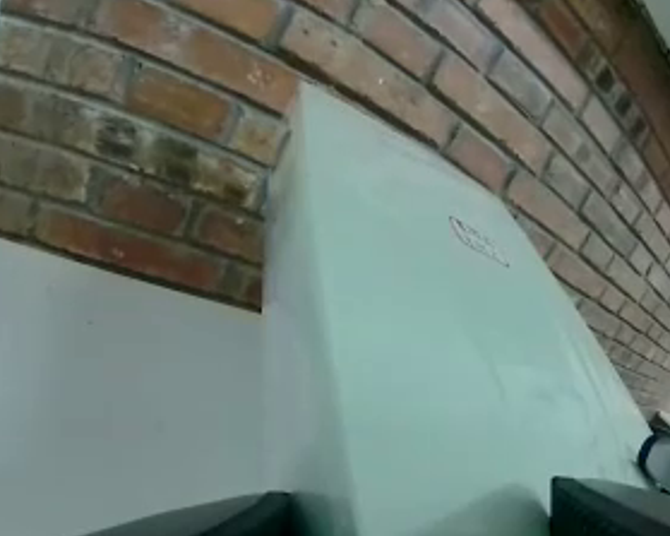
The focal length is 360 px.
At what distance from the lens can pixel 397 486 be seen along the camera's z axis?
0.073m

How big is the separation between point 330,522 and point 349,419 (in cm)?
2.4

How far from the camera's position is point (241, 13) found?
0.346 m

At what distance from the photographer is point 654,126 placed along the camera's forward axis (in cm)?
50.7

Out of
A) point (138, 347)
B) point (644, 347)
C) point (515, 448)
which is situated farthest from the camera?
point (644, 347)

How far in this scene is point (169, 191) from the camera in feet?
1.333

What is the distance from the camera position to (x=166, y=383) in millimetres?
322

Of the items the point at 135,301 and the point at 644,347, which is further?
the point at 644,347

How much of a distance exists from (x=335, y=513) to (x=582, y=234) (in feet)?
2.270

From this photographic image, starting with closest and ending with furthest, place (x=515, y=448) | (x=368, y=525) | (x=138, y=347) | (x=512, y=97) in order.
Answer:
1. (x=368, y=525)
2. (x=515, y=448)
3. (x=138, y=347)
4. (x=512, y=97)

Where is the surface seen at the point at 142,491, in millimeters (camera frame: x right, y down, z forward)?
(-144, 152, 225)

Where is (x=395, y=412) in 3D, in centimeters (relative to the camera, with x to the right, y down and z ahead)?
(1.5, 3.7, 8.7)

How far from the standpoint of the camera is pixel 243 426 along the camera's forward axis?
0.320 metres

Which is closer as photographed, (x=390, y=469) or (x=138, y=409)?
(x=390, y=469)

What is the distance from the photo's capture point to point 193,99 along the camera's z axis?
1.223ft

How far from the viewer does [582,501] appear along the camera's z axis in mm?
58

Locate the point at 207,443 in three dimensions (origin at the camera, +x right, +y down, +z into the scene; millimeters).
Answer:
(-112, 144, 286)

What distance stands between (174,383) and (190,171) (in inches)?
8.83

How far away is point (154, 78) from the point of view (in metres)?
0.354

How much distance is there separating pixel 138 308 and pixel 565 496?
1.378 feet

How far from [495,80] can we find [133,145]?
439 mm

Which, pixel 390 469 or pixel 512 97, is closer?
pixel 390 469

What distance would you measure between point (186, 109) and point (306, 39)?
0.473 ft
